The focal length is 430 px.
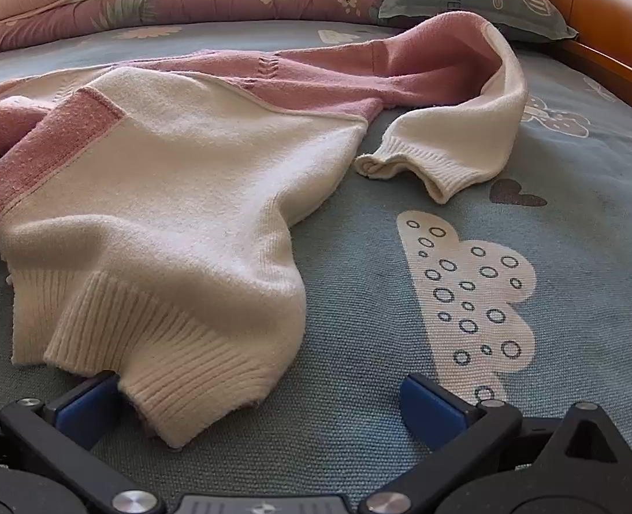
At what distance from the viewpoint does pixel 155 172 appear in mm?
211

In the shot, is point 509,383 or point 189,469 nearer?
point 189,469

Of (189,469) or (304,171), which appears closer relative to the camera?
(189,469)

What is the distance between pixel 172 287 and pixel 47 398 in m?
0.067

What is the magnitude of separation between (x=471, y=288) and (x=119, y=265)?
15.5 cm

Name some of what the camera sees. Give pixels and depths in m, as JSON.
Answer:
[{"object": "folded floral quilt", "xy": [140, 5], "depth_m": 0.836}, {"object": "grey-blue patterned bedsheet", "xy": [625, 240], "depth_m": 0.234}]

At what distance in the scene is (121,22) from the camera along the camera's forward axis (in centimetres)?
85.3

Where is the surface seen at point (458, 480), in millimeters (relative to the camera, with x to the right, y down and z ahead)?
(25, 37, 64)

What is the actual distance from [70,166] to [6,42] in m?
1.083

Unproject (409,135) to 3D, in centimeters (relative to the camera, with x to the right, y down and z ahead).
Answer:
(7.0, -8.9, 30.4)

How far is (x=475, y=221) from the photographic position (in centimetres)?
23.8

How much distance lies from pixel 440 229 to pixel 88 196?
7.19 inches

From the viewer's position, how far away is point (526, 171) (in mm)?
294

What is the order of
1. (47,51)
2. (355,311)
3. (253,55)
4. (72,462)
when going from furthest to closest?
(47,51) → (253,55) → (355,311) → (72,462)

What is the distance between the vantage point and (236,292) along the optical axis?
146 mm

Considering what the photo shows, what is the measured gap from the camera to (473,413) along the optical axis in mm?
96

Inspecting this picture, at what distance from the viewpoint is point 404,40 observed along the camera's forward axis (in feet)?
1.346

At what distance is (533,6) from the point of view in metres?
0.736
